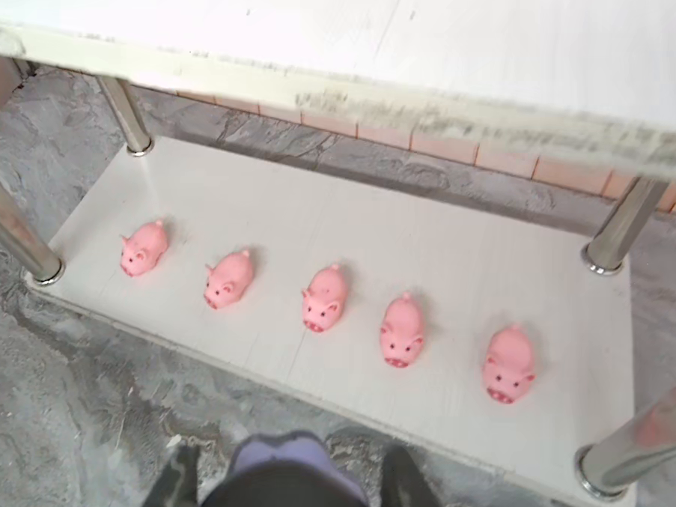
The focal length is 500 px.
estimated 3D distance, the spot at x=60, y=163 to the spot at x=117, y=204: 7.8 in
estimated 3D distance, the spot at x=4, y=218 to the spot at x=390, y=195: 13.2 in
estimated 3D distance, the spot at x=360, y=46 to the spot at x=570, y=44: 2.5 in
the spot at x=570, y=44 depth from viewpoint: 6.0 in
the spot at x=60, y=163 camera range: 24.7 in
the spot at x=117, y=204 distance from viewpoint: 19.7 in
